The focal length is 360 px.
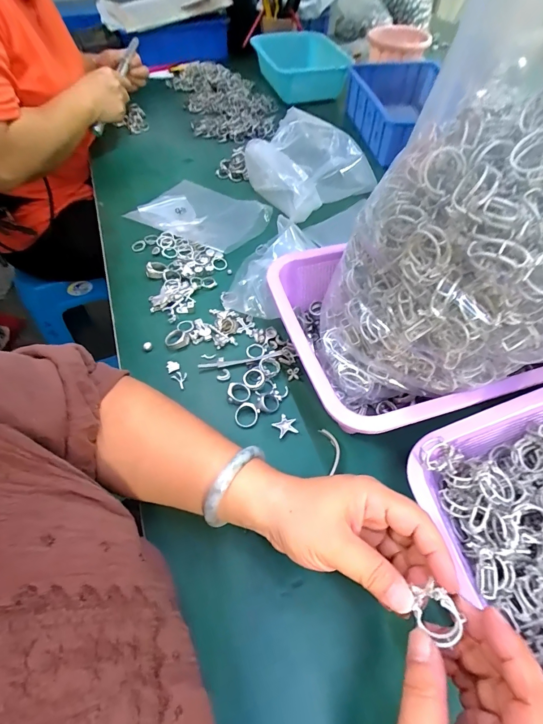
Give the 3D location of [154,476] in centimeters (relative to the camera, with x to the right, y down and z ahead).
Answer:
(-9.3, 9.1, 28.3)

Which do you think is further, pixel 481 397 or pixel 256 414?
pixel 256 414

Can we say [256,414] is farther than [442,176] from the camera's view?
Yes

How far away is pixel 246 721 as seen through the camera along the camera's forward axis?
24.1cm

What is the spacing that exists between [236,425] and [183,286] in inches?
8.35

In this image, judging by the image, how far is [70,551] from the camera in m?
0.186

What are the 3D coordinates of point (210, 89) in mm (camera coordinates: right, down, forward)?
(-149, -661, 866)

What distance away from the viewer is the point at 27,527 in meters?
0.176

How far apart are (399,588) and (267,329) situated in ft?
0.960

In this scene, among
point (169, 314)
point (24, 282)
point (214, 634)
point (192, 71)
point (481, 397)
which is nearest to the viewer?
point (214, 634)

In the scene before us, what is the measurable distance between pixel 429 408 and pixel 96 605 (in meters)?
0.257

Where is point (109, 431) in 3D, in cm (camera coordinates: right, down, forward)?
(-12.9, 5.5, 28.2)

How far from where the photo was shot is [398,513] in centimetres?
22.4

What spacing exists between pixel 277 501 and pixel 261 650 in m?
0.121

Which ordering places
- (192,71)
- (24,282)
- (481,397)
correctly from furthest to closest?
(192,71) → (24,282) → (481,397)

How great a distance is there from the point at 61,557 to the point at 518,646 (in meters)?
0.229

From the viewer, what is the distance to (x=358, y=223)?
0.300 meters

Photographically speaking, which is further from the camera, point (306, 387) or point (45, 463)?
point (306, 387)

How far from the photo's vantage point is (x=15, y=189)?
1.996ft

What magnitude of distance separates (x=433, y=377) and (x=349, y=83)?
81.8 cm

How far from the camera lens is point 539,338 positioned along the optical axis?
0.231 m

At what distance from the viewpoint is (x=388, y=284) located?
28.0 cm

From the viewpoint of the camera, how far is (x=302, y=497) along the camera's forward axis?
0.237 metres
